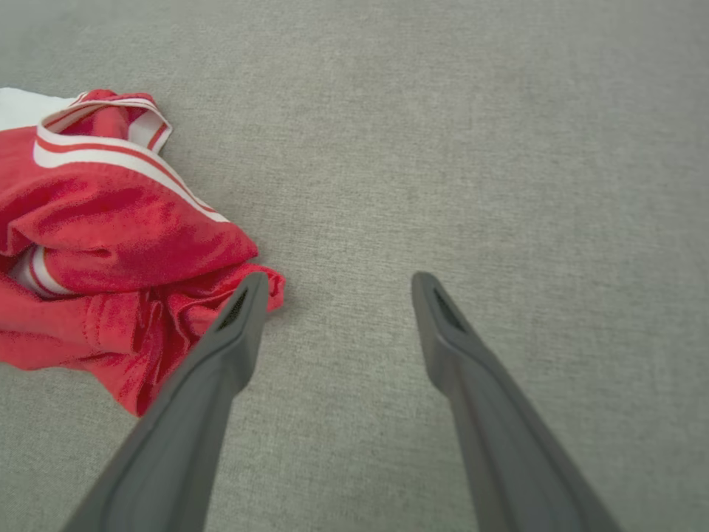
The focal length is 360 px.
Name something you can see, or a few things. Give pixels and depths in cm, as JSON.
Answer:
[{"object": "garment", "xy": [63, 228], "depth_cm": 12.7}]

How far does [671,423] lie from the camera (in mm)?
148

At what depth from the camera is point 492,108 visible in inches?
8.63

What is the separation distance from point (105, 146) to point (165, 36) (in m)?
0.218

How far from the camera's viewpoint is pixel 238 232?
165mm

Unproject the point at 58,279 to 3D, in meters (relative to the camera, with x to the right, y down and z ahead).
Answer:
(-0.116, 0.005, 0.132)

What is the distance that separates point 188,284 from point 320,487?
10.6cm

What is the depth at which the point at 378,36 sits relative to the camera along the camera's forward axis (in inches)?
10.24

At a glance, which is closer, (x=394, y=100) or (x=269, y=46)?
(x=394, y=100)

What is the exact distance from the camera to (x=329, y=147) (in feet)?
0.699

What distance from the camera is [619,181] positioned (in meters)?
0.194

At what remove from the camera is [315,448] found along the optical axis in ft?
0.510

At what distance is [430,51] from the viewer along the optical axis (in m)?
0.248

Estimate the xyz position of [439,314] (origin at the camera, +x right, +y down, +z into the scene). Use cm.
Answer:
(2.1, 1.2, 8.9)

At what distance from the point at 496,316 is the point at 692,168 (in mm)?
144

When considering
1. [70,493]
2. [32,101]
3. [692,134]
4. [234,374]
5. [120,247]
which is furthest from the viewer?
[32,101]

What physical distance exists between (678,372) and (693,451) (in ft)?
0.103

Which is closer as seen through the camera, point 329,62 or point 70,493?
point 70,493
